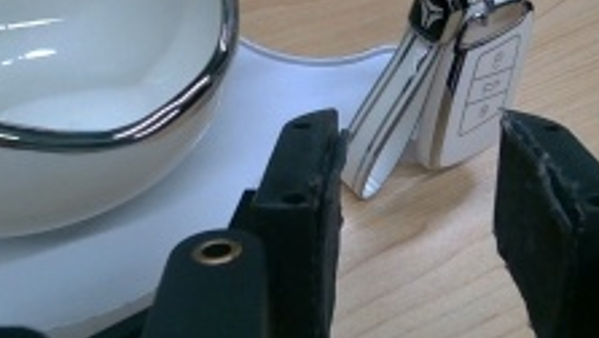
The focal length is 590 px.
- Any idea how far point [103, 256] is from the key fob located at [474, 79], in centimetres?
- That's roughly 14.0 centimetres.
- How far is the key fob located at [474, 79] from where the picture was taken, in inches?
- 7.9 inches from the camera.
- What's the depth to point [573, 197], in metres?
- About 0.075 metres.
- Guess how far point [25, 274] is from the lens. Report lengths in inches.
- Approximately 7.8 inches.
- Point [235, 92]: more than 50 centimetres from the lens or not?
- no
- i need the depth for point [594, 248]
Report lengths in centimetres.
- It's about 7.3 centimetres away.
